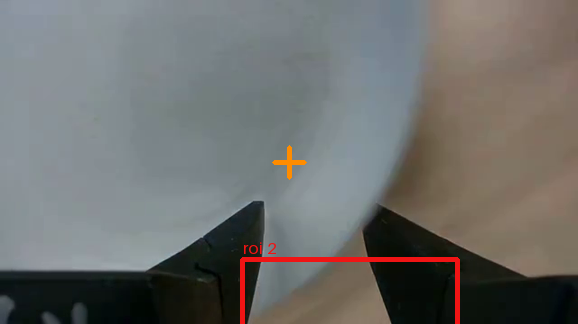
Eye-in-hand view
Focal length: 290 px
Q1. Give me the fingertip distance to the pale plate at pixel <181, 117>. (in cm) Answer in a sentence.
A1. Right now, the pale plate at pixel <181, 117> is 6.5 centimetres from the gripper tips.

